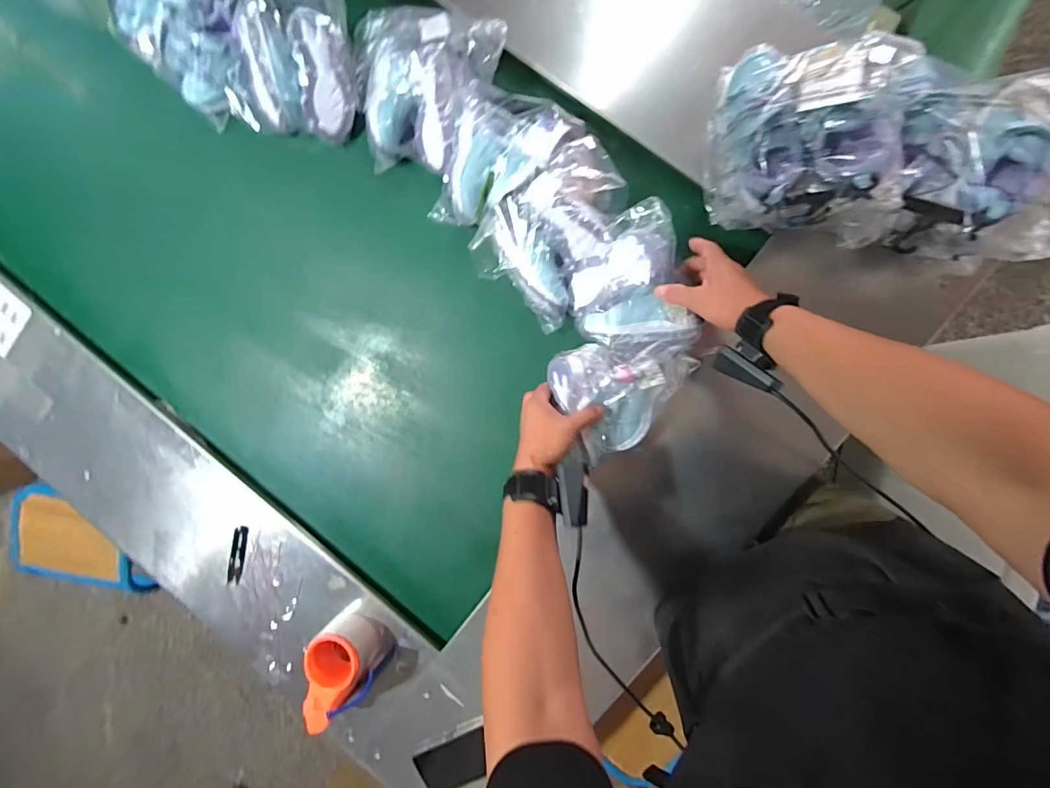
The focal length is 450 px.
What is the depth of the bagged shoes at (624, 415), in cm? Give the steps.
Edges: (548, 365), (698, 365)
Physical size ≈ 19.5 cm
Size in pixels = 698 - 548 = 150 px
Depth = focal length · physical size / size in pixels = 450 · 19.5 / 150 = 58.5 cm
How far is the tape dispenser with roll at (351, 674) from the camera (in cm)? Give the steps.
Edges: (303, 720), (393, 633)
Physical size ≈ 19.1 cm
Size in pixels = √((393 - 303)² + (720 - 633)²) = 125 px
Depth = focal length · physical size / size in pixels = 450 · 19.1 / 125 = 68.8 cm
